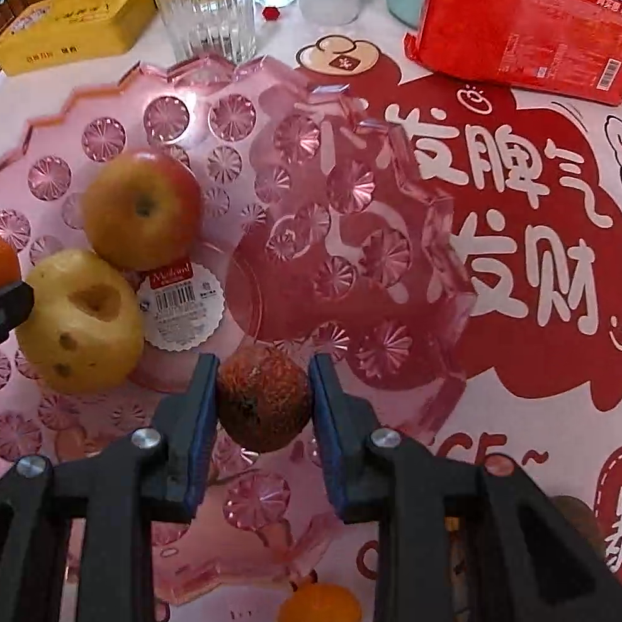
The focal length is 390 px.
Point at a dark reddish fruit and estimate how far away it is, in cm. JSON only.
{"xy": [262, 398], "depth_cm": 9.8}
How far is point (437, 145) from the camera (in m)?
0.255
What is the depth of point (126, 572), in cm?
4.2
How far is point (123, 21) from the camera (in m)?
0.310
